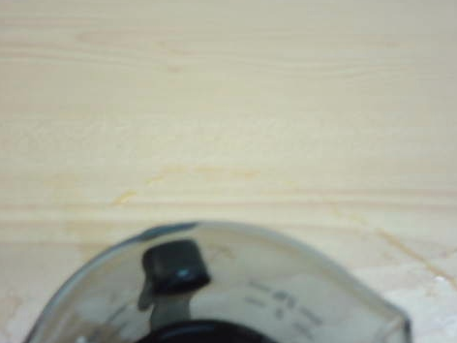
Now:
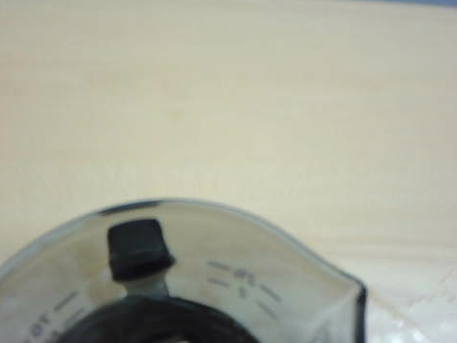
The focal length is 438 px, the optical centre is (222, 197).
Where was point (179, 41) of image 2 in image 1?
[176, 3]
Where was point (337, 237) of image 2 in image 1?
[358, 189]
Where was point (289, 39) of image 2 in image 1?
[292, 2]
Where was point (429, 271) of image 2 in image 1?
out of view
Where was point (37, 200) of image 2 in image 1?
[23, 153]
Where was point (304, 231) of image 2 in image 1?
[321, 183]
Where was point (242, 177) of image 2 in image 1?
[250, 131]
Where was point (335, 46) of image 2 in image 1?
[341, 9]
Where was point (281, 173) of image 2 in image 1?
[292, 127]
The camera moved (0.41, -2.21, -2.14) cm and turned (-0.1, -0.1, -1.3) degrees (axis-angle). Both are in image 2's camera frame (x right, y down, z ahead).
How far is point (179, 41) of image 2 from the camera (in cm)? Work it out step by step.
Match in image 1: (176, 3)
Lens distortion: small
With the camera's turn undone = (176, 3) rotated by (0.1, 0.1, 1.3) degrees = (181, 1)
Shift in y = 1 - 41 = -40 px
Pixels from centre = 1 - 197 = -196 px
Depth = (focal length * move down - pixels from centre * move ahead) / shift = (438 * (-2.21) - (-196) * (-2.14)) / (-40) = (-967.98 - 419.44) / (-40) = -1387.42 / (-40) = 34.7 cm
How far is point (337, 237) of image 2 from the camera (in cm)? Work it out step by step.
Match in image 1: (358, 189)
Lens distortion: small
With the camera's turn undone = (358, 189) rotated by (0.1, 0.1, 1.3) degrees = (359, 191)
Shift in y = 191 - 237 = -46 px
Pixels from centre = 191 - 197 = -6 px
Depth = (focal length * move down - pixels from centre * move ahead) / shift = (438 * (-2.21) - (-6) * (-2.14)) / (-46) = (-967.98 - 12.84) / (-46) = -980.82 / (-46) = 21.3 cm
